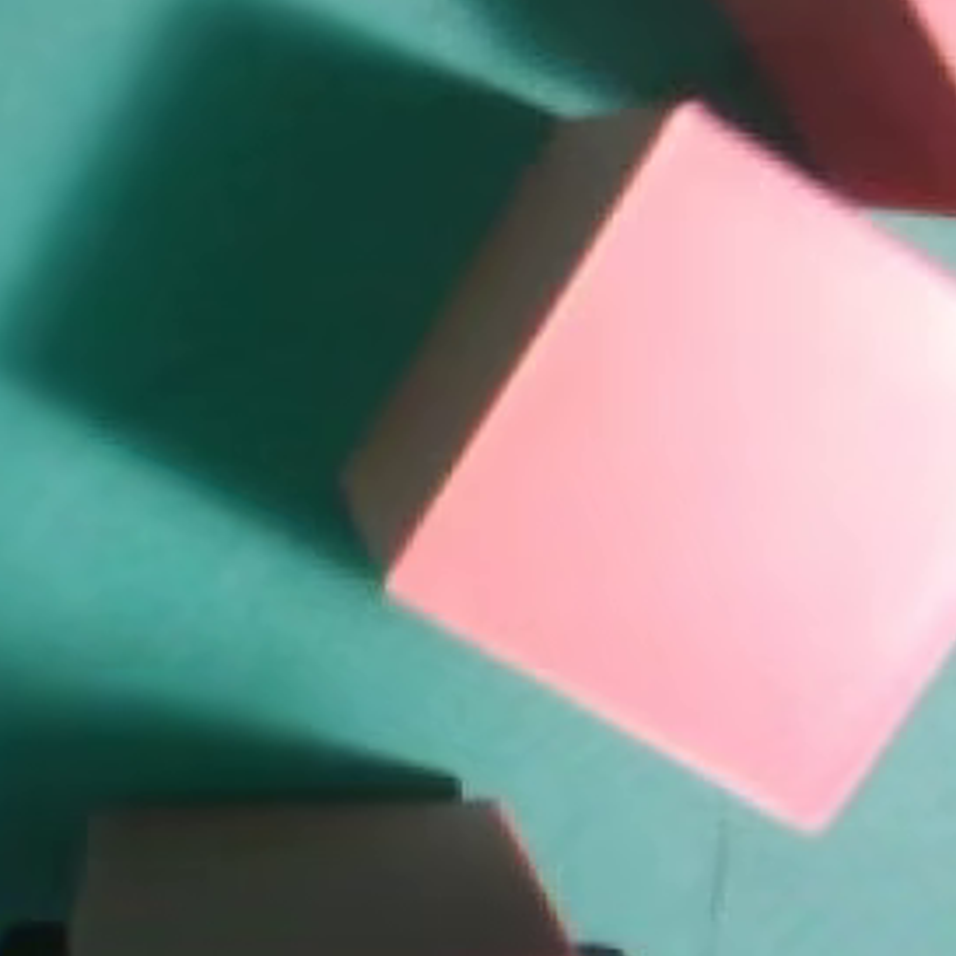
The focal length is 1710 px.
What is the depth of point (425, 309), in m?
0.119
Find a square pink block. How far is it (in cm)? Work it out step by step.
Position in the image: (712, 456)
Edge pixels: (560, 688), (867, 223)
Apparent size = √((867 - 560)² + (688 - 223)²) = 557 px
Physical size ≈ 3.0 cm
Distance from the camera = focal length · physical size / apparent size = 1710 · 3.0 / 557 = 9.2 cm
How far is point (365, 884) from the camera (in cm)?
11.1
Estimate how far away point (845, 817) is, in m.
0.131
